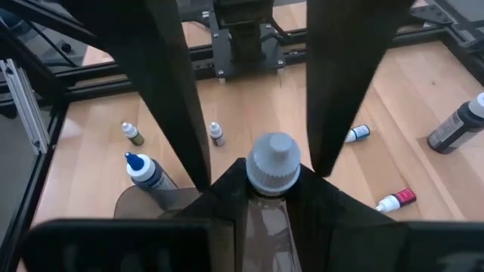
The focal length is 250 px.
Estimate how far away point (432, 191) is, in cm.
31.6
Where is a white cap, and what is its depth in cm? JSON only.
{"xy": [273, 167], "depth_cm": 7.5}
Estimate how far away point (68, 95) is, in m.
0.455
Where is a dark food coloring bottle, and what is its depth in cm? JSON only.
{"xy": [463, 125], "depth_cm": 29.2}
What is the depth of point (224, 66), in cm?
43.6
